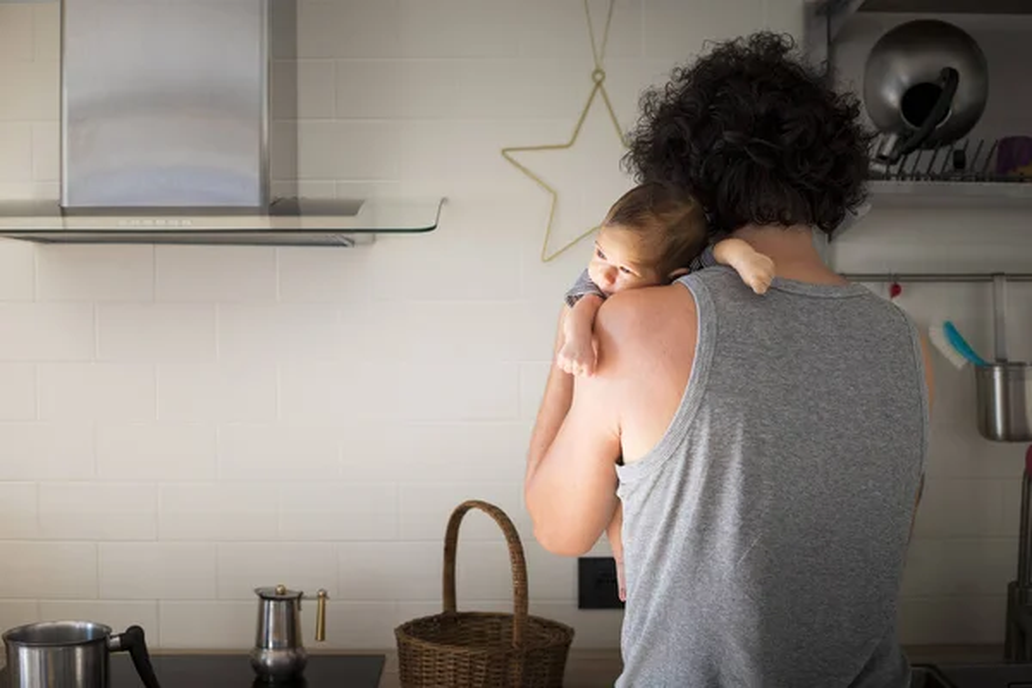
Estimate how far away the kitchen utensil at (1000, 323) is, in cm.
256.2
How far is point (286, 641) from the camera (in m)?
2.381
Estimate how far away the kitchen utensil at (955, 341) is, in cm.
257.4
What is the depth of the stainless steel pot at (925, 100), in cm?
229.9
